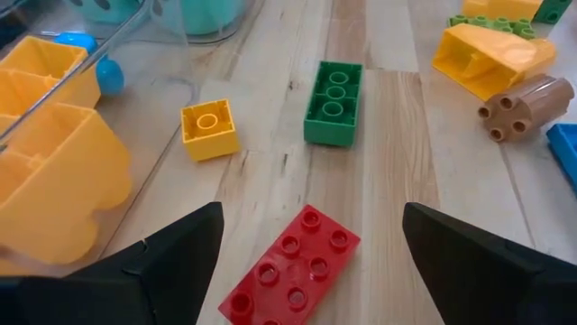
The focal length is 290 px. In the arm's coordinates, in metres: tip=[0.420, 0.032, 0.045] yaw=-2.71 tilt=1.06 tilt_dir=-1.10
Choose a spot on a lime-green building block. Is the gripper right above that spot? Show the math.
Lime-green building block: at (519, 27)
Spot straight below the gripper: (317, 253)
Offset right in the picture: about 0.174 m
Offset up in the picture: about 0.181 m
Picture right, in the arm's axes = (cos(yaw), sin(yaw)) = (cos(-2.71), sin(-2.71)) = (-0.908, -0.418)
Picture up, in the arm's axes = (-sin(yaw), cos(yaw)) = (0.418, -0.908)
Move = offset right * picture right + offset up * picture up = 0.174 * (-0.908, -0.418) + 0.181 * (0.418, -0.908) = (-0.082, -0.237) m
New position = tip + move = (0.420, 0.032) + (-0.082, -0.237) = (0.338, -0.205) m
Length of the move = sqrt((-0.082)^2 + (-0.237)^2) = 0.251 m
Lined up (within 0.02 m)? 0.251 >= 0.02, so no
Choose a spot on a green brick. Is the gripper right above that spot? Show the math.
Green brick: at (331, 118)
Spot straight below the gripper: (317, 253)
Offset right in the picture: about 0.013 m
Offset up in the picture: about 0.086 m
Picture right, in the arm's axes = (cos(yaw), sin(yaw)) = (cos(-2.71), sin(-2.71)) = (-0.908, -0.418)
Picture up, in the arm's axes = (-sin(yaw), cos(yaw)) = (0.418, -0.908)
Move = offset right * picture right + offset up * picture up = 0.013 * (-0.908, -0.418) + 0.086 * (0.418, -0.908) = (0.024, -0.084) m
New position = tip + move = (0.420, 0.032) + (0.024, -0.084) = (0.444, -0.052) m
Length of the move = sqrt(0.024^2 + (-0.084)^2) = 0.087 m
Lined up (within 0.02 m)? 0.087 >= 0.02, so no
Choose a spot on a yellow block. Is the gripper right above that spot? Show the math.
Yellow block: at (209, 131)
Spot straight below the gripper: (317, 253)
Offset right in the picture: about -0.064 m
Offset up in the picture: about 0.080 m
Picture right, in the arm's axes = (cos(yaw), sin(yaw)) = (cos(-2.71), sin(-2.71)) = (-0.908, -0.418)
Picture up, in the arm's axes = (-sin(yaw), cos(yaw)) = (0.418, -0.908)
Move = offset right * picture right + offset up * picture up = -0.064 * (-0.908, -0.418) + 0.080 * (0.418, -0.908) = (0.092, -0.046) m
New position = tip + move = (0.420, 0.032) + (0.092, -0.046) = (0.512, -0.014) m
Length of the move = sqrt(0.092^2 + (-0.046)^2) = 0.103 m
Lined up (within 0.02 m)? 0.103 >= 0.02, so no
